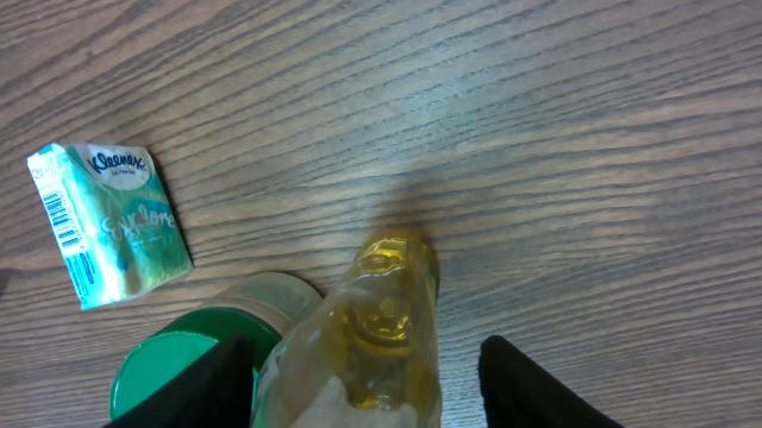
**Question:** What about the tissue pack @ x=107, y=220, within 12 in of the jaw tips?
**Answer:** yes

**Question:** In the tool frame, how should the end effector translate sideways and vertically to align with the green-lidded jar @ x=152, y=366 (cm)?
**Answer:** left by 7.9 cm and down by 3.5 cm

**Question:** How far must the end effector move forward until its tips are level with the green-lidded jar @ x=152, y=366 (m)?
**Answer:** 0.028 m

